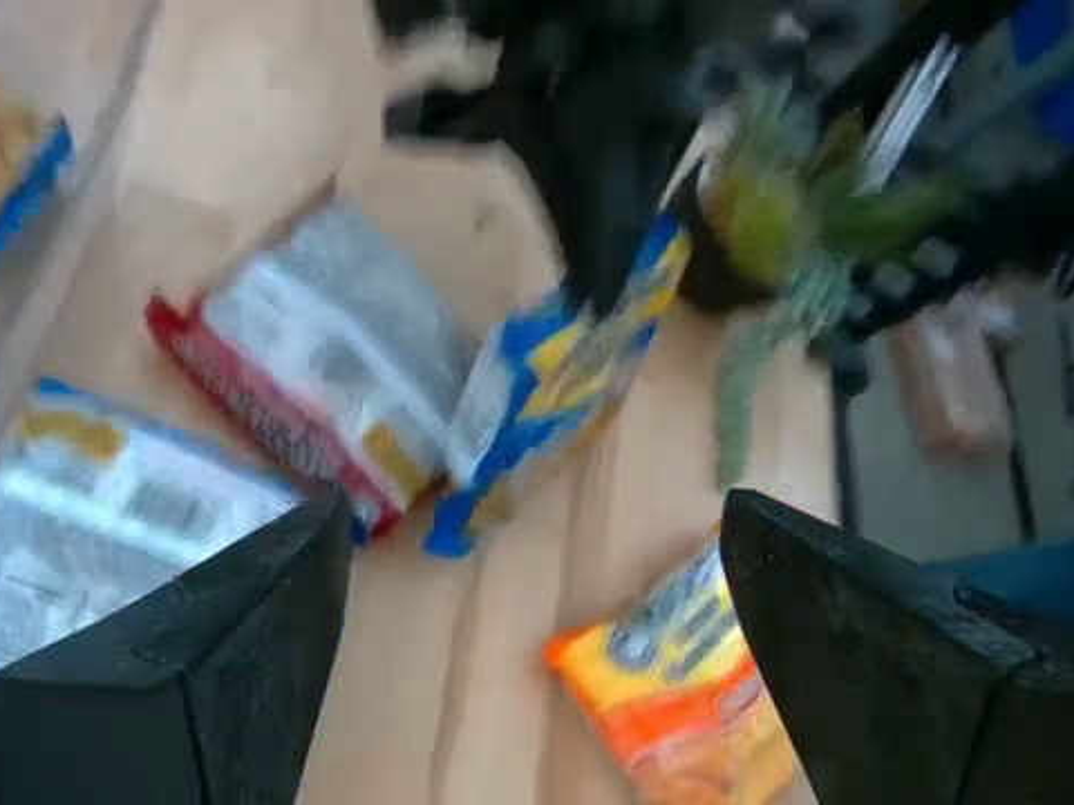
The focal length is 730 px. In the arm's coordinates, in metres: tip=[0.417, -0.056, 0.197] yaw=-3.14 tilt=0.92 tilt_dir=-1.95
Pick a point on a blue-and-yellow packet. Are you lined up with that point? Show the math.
Blue-and-yellow packet: at (551, 376)
Where the gripper would land if it went straight down: (271, 682)
Gap right in the picture ≈ 0.061 m
Gap up in the picture ≈ 0.092 m
Picture right, in the arm's axes = (cos(yaw), sin(yaw)) = (cos(-3.14), sin(-3.14)) = (-1.000, -0.002)
Picture up, in the arm's axes = (-sin(yaw), cos(yaw)) = (0.002, -1.000)
Move = gap right * picture right + gap up * picture up = 0.061 * (-1.000, -0.002) + 0.092 * (0.002, -1.000) = (-0.061, -0.092) m
New position = tip + move = (0.417, -0.056) + (-0.061, -0.092) = (0.356, -0.148) m
Length of the move = sqrt((-0.061)^2 + (-0.092)^2) = 0.110 m
Lined up (within 0.02 m)? 0.110 >= 0.02, so no
